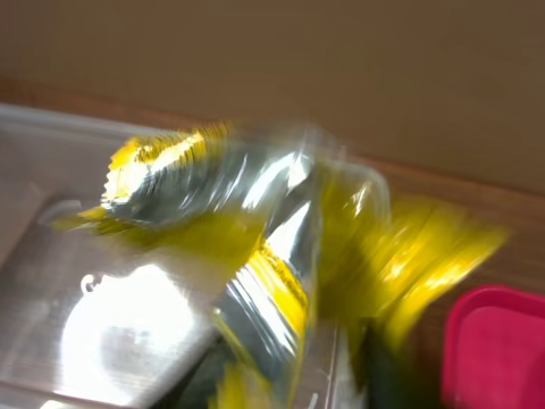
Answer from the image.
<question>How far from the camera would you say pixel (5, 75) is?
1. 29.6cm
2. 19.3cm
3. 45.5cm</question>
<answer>3</answer>
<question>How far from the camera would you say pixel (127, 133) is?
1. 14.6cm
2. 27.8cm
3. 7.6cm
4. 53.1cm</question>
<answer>2</answer>
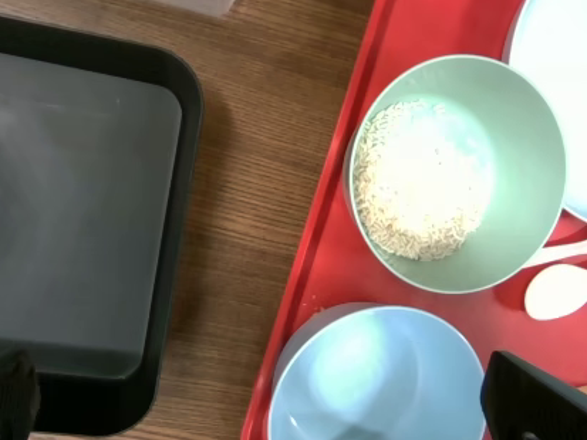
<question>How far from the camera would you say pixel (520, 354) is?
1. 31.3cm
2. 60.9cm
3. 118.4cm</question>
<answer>1</answer>
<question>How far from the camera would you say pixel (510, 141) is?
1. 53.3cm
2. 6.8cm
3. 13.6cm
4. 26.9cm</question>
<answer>4</answer>
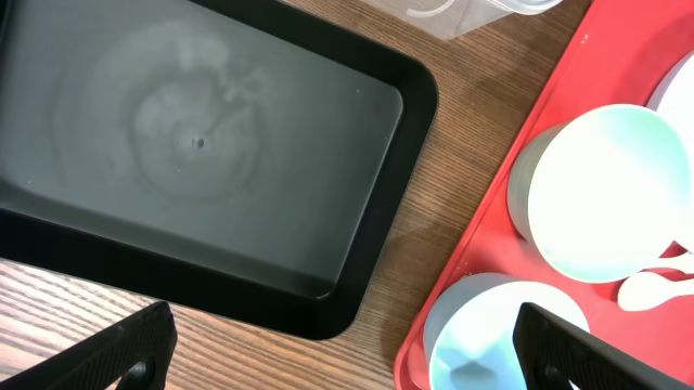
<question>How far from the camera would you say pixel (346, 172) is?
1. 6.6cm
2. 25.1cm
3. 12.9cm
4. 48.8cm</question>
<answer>2</answer>
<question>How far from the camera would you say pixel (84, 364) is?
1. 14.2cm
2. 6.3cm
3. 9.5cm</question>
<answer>2</answer>
